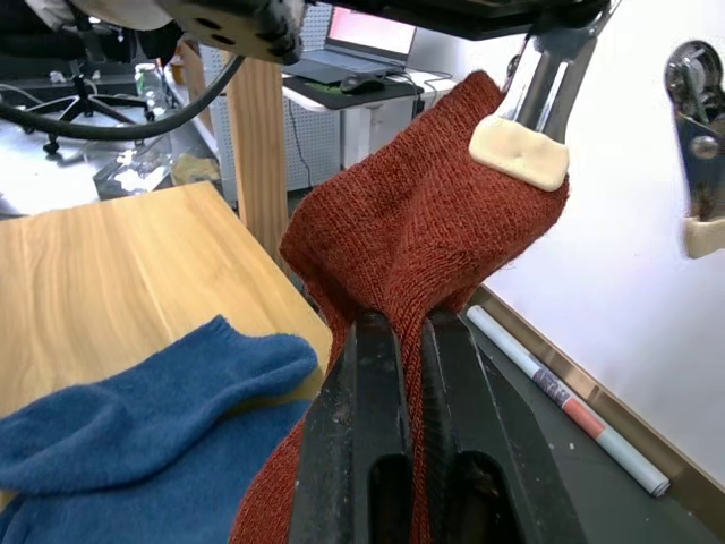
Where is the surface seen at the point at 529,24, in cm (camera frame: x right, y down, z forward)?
(4.1, -6.1, 10.7)

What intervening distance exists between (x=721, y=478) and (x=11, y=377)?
1.240m

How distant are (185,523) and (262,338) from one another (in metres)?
0.122

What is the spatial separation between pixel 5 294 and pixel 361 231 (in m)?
0.374

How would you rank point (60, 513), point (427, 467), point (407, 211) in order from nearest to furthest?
point (427, 467) → point (407, 211) → point (60, 513)

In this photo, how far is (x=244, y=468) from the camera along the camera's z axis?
23.4 centimetres

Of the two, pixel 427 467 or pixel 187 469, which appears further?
pixel 187 469

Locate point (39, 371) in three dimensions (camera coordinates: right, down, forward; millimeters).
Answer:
(-211, 65, 284)

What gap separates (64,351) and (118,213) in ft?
0.640

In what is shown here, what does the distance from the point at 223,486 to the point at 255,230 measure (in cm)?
28.7

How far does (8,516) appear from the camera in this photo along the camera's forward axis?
20.3cm

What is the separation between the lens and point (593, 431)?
1090mm

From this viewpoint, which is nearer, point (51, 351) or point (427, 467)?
point (427, 467)

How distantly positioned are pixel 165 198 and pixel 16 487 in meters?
0.335

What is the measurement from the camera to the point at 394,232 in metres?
0.100

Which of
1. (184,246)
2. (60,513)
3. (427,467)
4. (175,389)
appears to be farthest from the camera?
(184,246)

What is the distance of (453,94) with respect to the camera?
10.6 centimetres

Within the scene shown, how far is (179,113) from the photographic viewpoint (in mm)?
180

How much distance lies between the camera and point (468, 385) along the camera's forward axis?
0.226 ft

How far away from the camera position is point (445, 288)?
8.9 centimetres

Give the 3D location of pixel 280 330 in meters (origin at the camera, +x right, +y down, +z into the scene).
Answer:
(-0.061, 0.044, 0.326)

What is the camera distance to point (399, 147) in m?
0.104

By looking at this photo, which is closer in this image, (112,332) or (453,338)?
(453,338)
